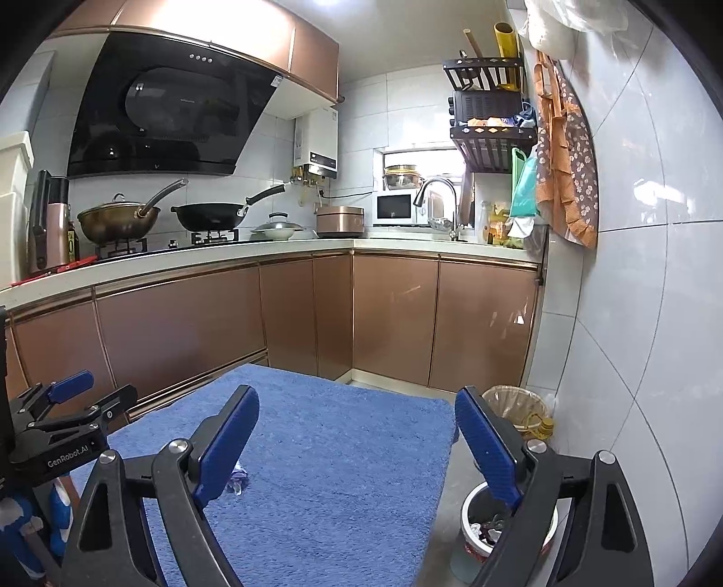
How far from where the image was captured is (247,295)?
2.918ft

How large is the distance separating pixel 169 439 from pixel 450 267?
46.28 inches

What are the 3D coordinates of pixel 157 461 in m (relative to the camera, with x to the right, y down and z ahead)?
(-0.063, 0.046, 0.062)

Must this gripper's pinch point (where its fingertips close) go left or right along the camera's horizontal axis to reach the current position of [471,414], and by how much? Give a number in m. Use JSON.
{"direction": "right", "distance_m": 0.045}

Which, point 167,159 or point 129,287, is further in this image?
point 167,159

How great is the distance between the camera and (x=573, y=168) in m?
0.581

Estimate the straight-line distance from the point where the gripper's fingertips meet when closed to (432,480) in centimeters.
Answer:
35.2

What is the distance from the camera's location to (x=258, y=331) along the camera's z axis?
95.2cm

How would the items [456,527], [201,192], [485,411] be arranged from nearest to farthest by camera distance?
[485,411] → [456,527] → [201,192]

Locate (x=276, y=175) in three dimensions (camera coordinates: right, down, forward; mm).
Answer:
(-511, -876, 1561)

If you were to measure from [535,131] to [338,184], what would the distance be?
147.5 centimetres

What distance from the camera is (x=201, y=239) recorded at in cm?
104.1

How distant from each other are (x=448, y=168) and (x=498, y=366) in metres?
1.303

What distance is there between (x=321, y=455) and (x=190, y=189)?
132.1 centimetres

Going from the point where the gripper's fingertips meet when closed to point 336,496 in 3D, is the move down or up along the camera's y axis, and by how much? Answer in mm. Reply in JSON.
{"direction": "down", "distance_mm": 233}

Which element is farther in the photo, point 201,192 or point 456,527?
point 201,192

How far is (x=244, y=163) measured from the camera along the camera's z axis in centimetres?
132.9

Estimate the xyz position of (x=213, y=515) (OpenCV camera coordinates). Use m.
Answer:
(-0.206, 0.287, 0.280)

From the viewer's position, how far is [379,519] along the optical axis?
306 millimetres

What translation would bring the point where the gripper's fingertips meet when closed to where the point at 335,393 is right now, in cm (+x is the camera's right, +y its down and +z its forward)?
(-5.4, 14.9, 50.4)

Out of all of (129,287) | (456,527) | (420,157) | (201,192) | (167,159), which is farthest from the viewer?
(420,157)

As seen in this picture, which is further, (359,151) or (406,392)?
(359,151)

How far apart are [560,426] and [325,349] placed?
107.0cm

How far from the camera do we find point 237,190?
1344 mm

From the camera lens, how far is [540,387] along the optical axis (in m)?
0.908

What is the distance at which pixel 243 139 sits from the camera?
110.7 cm

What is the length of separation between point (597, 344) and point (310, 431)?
0.750 m
